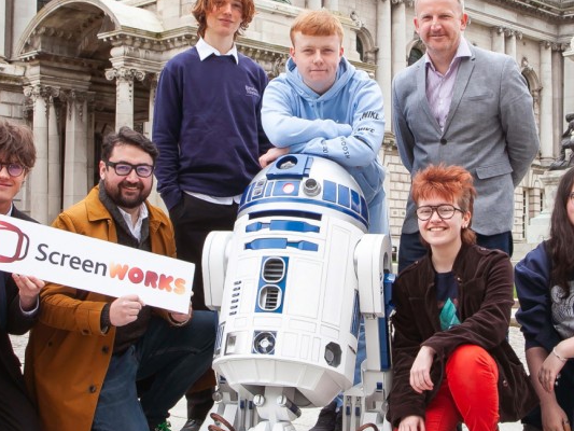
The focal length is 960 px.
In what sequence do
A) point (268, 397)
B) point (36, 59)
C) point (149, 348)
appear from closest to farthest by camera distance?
point (268, 397) < point (149, 348) < point (36, 59)

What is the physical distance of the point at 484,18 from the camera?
57.6 m

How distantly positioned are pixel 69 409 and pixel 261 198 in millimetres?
1488

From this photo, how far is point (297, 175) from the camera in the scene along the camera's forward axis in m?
5.04

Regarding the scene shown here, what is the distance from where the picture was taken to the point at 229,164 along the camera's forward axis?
6297mm

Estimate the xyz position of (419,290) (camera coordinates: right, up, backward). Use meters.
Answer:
(0.69, -0.39, -5.00)

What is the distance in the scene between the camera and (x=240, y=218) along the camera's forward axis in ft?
16.8

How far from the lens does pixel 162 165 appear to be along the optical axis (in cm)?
630

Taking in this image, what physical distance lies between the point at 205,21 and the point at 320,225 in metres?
2.15

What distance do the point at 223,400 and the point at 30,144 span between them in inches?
67.8

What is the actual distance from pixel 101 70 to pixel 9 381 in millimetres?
21390

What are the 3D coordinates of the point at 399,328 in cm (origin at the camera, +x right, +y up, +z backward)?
(59, -59, -509)

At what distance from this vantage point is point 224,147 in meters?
6.30

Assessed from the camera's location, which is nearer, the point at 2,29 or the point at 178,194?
the point at 178,194

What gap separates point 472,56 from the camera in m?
5.73

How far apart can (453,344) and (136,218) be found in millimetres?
2008

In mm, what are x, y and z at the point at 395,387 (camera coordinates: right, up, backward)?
(551, -870, -4888)

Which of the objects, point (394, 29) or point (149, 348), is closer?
point (149, 348)

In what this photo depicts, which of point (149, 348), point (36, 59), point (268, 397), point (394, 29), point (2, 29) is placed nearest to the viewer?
point (268, 397)

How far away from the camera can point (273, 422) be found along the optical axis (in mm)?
4738

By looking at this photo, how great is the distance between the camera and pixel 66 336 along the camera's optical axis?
5207 mm

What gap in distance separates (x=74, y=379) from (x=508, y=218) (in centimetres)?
260
